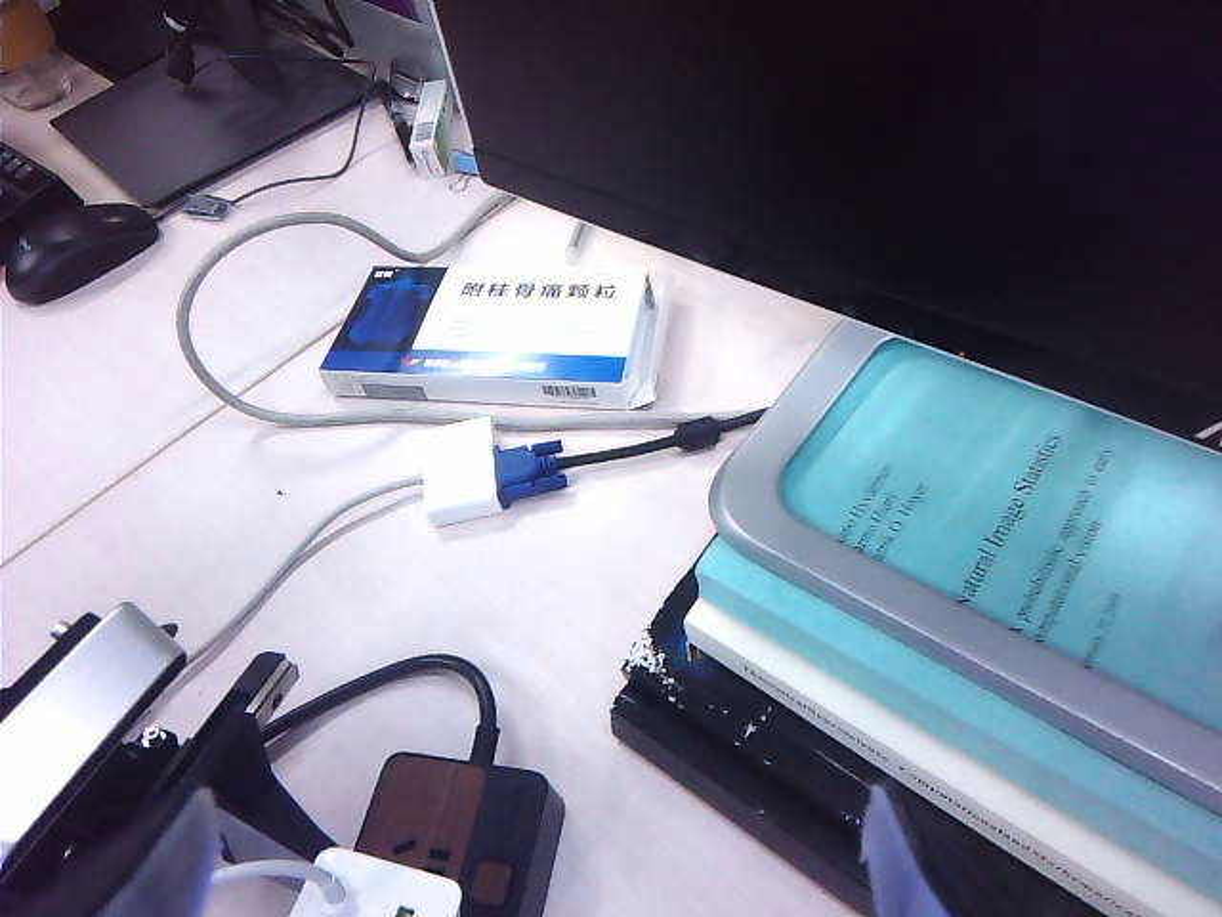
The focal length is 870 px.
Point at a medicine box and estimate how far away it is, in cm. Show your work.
Position in the image: (495, 339)
Edge pixels: (342, 327), (660, 340)
Span in pixels = √((660 − 342)² + (340 − 327)²) = 318 px
Actual span ≈ 20.2 cm
Depth = focal length × actual span / span in pixels = 870 × 20.2 / 318 = 55.3 cm
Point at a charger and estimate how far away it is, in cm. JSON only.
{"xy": [392, 887], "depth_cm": 25.5}
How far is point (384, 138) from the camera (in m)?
0.729
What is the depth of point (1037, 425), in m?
0.338
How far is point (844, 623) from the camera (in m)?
0.301
